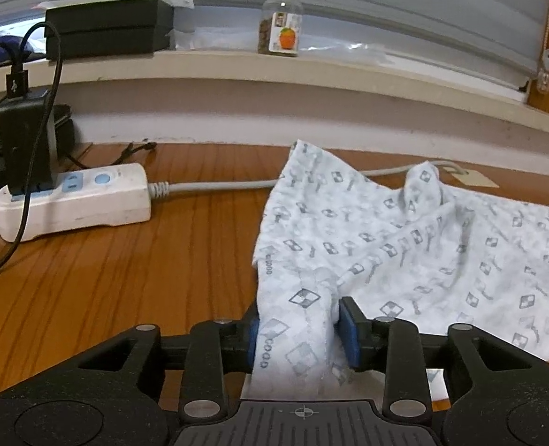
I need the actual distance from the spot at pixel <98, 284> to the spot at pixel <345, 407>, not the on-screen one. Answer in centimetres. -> around 17.1 centimetres
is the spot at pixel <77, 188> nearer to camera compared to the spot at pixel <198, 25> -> yep
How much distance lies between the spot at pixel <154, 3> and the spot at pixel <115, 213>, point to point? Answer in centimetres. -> around 21.6 centimetres
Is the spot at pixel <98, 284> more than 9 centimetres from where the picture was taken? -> yep
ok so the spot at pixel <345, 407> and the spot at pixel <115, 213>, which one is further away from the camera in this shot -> the spot at pixel <115, 213>
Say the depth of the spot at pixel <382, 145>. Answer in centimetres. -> around 44.9 centimetres
